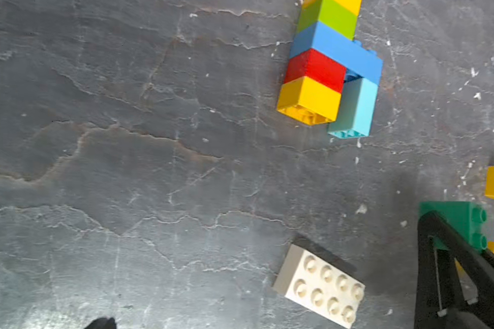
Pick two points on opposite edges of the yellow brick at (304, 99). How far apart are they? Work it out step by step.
Actual size ~ 4.2 cm
Opposite edges: (281, 88), (337, 114)
Apparent size = sqrt((337 - 281)**2 + (114 - 88)**2) = 62 px
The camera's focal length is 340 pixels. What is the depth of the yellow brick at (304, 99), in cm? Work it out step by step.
Distance from the camera = focal length * actual size / apparent size = 340 * 4.2 / 62 = 23.0 cm
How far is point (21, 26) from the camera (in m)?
0.18
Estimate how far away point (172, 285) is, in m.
0.21
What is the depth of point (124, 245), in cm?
19.6
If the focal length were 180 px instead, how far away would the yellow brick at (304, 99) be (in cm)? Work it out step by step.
Distance from the camera = focal length * actual size / apparent size = 180 * 4.2 / 62 = 12.2 cm
